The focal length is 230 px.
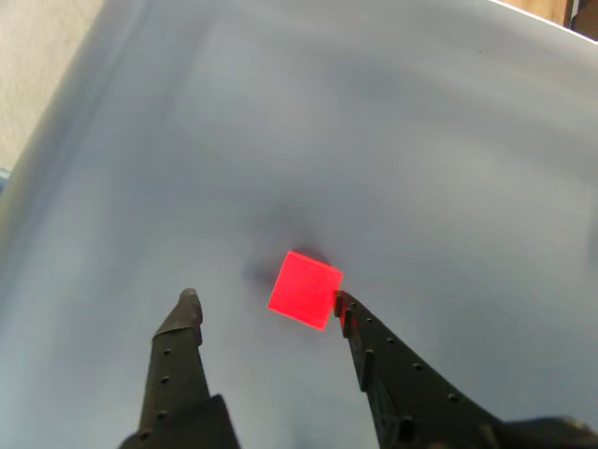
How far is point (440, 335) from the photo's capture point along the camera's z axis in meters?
0.145

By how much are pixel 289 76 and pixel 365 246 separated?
5.13 inches

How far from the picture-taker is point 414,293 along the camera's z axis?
5.82 inches

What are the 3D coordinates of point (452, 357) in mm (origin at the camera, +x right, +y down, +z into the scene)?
(100, 83, 143)

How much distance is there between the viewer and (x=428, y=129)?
159 mm

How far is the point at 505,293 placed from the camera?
0.148 meters

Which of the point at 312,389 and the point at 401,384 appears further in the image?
the point at 312,389

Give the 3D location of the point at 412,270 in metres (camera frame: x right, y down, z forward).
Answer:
(0.078, 0.030, 0.150)

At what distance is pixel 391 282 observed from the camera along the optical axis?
0.487 ft

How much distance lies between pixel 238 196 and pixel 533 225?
0.198 metres

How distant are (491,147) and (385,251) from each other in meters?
0.104

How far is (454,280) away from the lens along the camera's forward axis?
149 millimetres

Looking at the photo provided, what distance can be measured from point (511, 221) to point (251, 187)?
0.576 feet

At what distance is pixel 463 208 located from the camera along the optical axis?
0.154 meters

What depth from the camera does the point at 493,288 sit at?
14.8 cm

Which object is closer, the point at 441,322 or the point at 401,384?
the point at 401,384

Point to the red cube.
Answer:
[305, 289]

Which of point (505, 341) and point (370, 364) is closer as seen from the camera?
point (370, 364)
